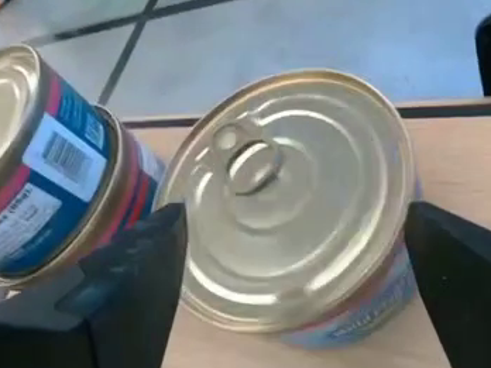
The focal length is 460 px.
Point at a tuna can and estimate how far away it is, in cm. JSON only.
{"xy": [291, 172], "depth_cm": 14.4}
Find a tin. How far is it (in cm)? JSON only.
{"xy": [124, 202], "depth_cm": 18.0}
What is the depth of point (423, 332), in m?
0.142
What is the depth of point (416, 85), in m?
1.088
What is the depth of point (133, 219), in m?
0.184
